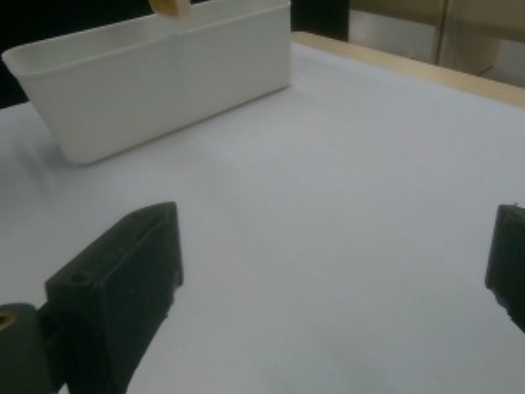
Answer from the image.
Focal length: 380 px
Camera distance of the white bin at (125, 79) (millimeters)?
340 millimeters.
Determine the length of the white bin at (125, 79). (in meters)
0.257 meters.
